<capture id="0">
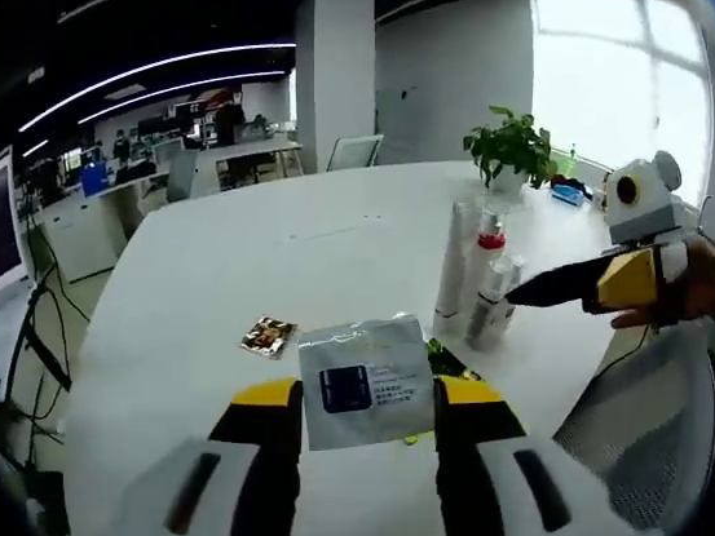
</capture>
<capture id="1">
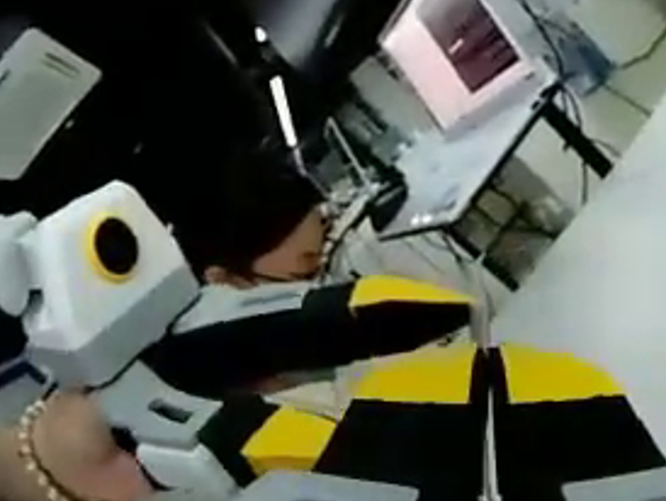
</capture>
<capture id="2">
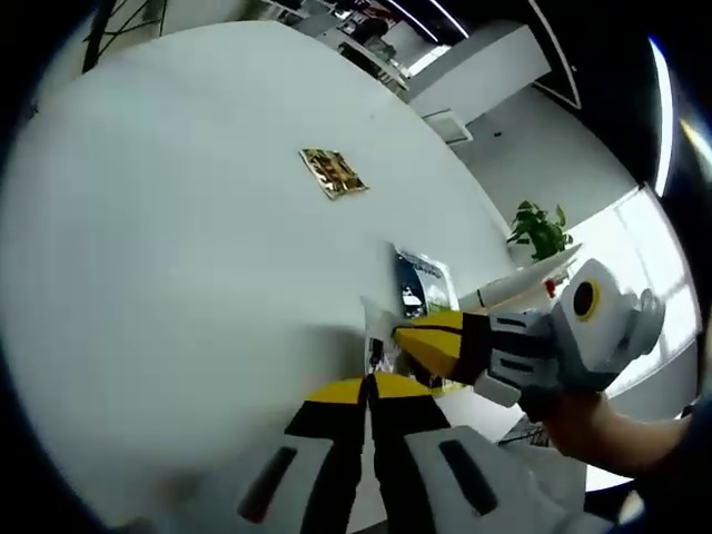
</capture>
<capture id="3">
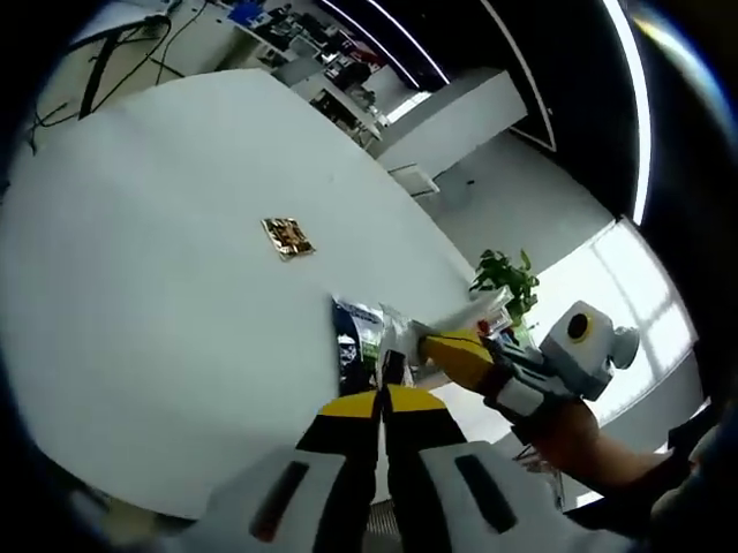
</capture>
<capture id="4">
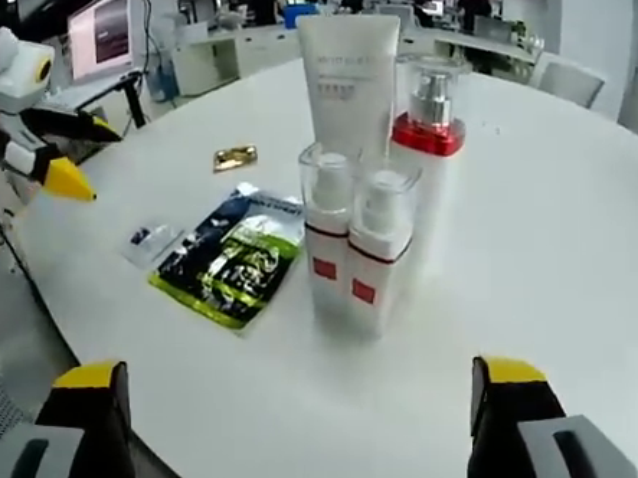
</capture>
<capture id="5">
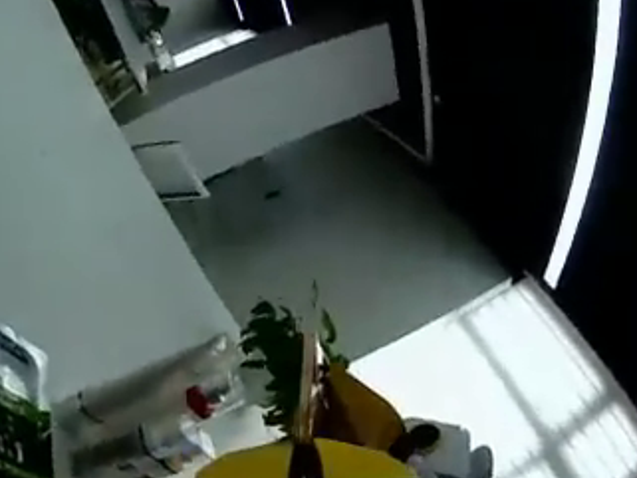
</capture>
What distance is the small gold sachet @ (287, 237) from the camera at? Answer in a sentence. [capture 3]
The camera is separated from the small gold sachet @ (287, 237) by 305 mm.
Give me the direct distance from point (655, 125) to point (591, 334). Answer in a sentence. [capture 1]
In the real scene, point (655, 125) and point (591, 334) are separated by 339 mm, point to point.
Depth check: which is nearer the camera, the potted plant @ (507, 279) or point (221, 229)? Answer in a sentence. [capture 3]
Out of the potted plant @ (507, 279) and point (221, 229), closest to the camera is point (221, 229).
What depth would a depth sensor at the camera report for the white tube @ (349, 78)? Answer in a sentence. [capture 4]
From the lens, the white tube @ (349, 78) is about 158 mm away.
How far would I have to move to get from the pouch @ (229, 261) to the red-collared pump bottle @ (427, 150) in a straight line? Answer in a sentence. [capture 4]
The segment joining the pouch @ (229, 261) and the red-collared pump bottle @ (427, 150) has a length of 189 mm.
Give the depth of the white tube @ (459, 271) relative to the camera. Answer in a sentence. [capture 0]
The white tube @ (459, 271) has a depth from the camera of 300 mm.
